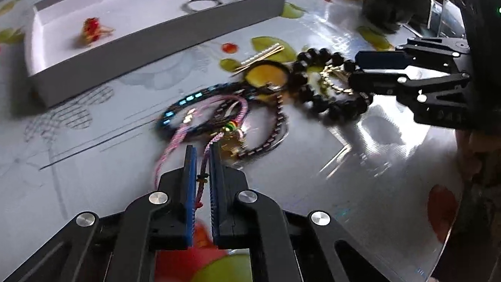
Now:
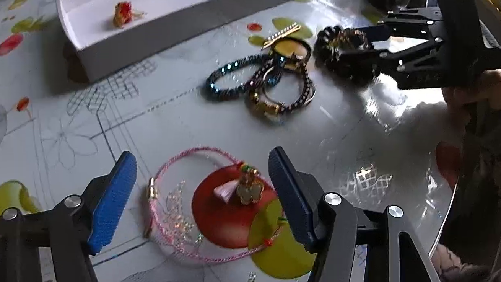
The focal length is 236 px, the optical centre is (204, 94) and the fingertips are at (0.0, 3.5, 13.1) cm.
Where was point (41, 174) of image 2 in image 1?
out of view
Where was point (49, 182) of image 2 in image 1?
[2, 209]
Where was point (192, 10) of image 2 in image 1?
[163, 28]
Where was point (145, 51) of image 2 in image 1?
[108, 73]
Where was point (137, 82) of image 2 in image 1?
[92, 110]
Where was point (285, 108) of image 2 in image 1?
[246, 153]
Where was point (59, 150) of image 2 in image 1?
[11, 177]
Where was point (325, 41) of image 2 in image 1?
[302, 66]
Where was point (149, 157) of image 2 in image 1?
[92, 197]
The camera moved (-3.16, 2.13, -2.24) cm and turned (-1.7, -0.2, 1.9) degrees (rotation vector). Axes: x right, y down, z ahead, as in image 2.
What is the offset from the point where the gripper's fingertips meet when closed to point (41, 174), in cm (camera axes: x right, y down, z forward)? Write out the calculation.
Match in image 1: out of view, so can't triangulate
Depth ≈ 13.7 cm
Right of the camera ≈ -12.0 cm
Down from the camera ≈ 6.0 cm
Offset = (right, down, depth) - fingertips = (-12.0, 6.0, 13.7) - (0.0, 3.5, 13.1) = (-12.0, 2.5, 0.6) cm
Between the fingers? no
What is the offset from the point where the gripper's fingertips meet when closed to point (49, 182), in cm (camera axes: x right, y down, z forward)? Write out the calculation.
Match in image 1: (2, 209)
Lens distortion: too large to triangulate
Depth ≈ 13.4 cm
Right of the camera ≈ -11.0 cm
Down from the camera ≈ 6.3 cm
Offset = (right, down, depth) - fingertips = (-11.0, 6.3, 13.4) - (0.0, 3.5, 13.1) = (-11.0, 2.8, 0.3) cm
Between the fingers? no
